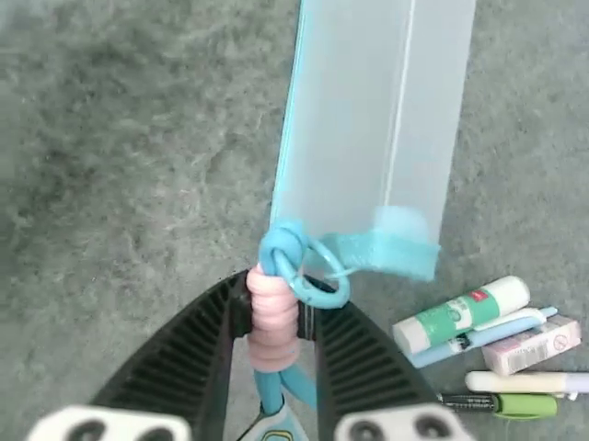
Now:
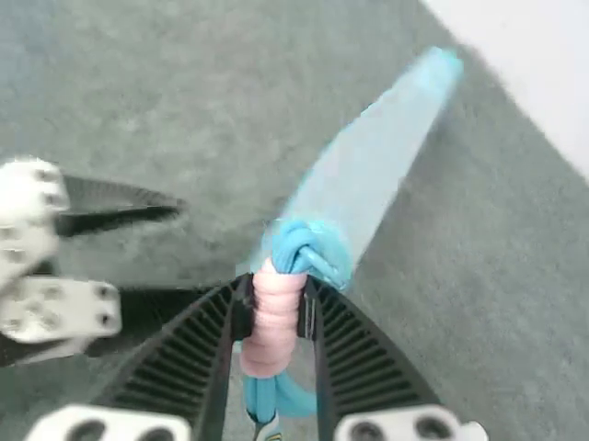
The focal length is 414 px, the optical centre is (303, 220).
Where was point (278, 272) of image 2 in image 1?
moved
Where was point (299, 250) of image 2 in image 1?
moved
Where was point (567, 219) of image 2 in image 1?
out of view
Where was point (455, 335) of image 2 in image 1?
[500, 190]
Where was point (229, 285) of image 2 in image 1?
on the gripper
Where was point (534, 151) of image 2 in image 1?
out of view
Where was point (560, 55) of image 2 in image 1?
out of view
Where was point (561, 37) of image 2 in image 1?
out of view
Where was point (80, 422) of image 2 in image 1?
on the gripper
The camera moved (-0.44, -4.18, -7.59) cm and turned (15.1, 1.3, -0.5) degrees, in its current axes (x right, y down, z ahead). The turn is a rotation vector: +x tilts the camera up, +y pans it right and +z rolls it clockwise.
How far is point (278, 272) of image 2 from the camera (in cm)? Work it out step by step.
Same point in image 1: it moved, so can't triangulate
Depth ≈ 11.8 cm
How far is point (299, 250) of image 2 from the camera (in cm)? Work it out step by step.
Same point in image 1: it moved, so can't triangulate
Depth ≈ 11.8 cm
